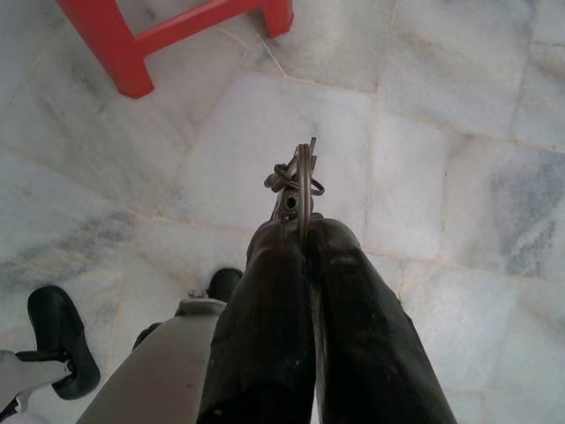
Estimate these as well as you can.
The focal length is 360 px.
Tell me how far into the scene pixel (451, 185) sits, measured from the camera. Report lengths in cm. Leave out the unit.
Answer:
67.8
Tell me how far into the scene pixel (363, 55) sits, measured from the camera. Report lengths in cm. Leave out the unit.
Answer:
67.5
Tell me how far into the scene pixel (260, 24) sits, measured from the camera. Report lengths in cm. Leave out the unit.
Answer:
65.9
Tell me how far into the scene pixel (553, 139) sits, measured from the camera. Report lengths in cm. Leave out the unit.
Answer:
70.0
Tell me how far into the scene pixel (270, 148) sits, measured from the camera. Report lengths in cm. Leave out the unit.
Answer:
65.2
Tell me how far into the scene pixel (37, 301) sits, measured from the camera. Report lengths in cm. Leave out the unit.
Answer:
60.5
